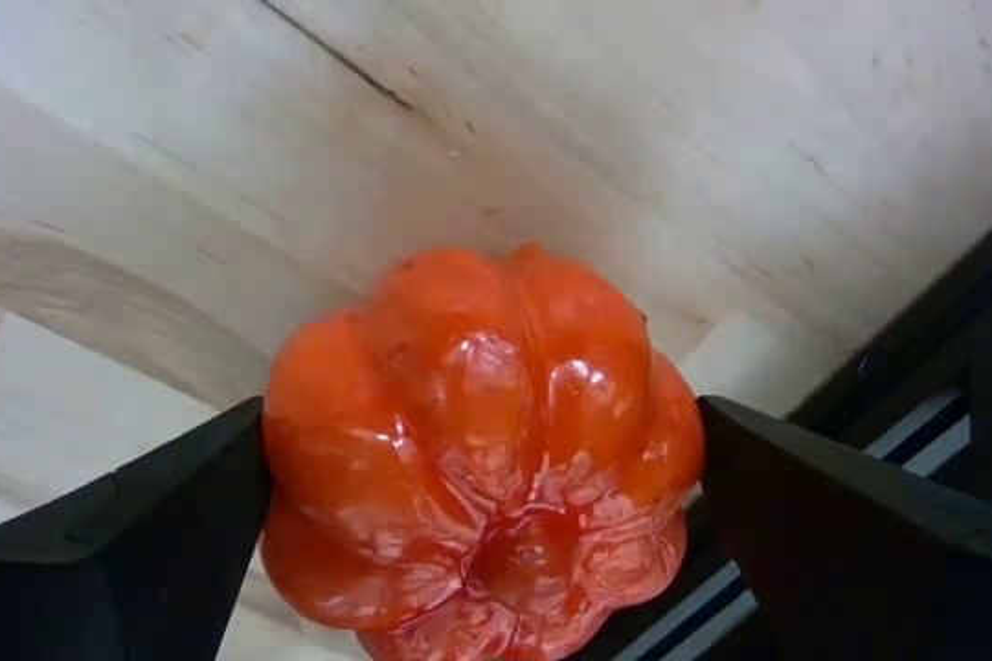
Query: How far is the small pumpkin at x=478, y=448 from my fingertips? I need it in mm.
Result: About 30 millimetres.
